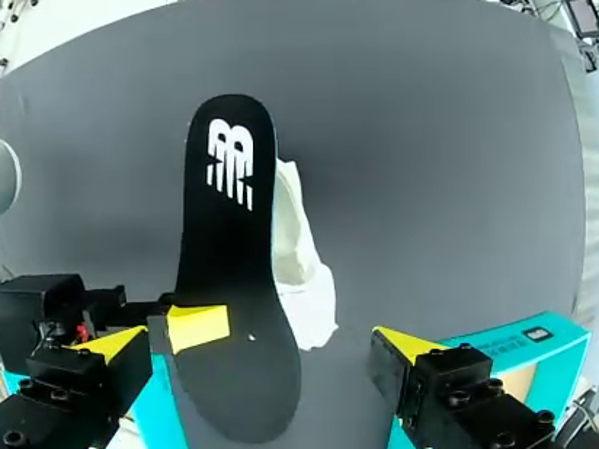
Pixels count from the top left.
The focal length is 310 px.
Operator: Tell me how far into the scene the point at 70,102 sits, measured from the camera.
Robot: The point at 70,102 sits about 0.448 m away.
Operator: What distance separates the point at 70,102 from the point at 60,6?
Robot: Around 1.736 m, point to point.
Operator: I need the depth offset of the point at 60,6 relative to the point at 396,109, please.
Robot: The point at 60,6 is 0.690 m farther back.
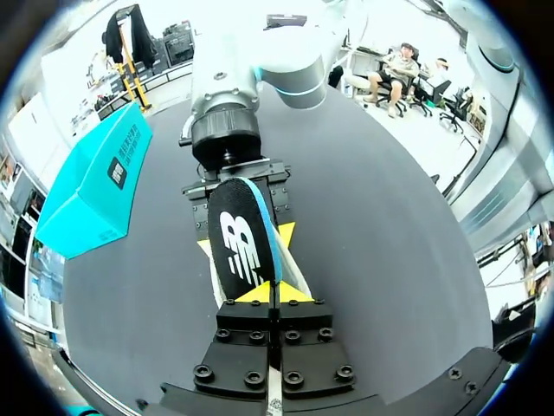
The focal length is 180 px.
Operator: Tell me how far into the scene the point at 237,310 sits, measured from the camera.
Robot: The point at 237,310 sits about 0.078 m away.
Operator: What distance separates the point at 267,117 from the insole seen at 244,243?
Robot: Around 0.410 m, point to point.
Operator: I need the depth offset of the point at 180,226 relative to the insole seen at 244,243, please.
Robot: The point at 180,226 is 0.152 m farther back.
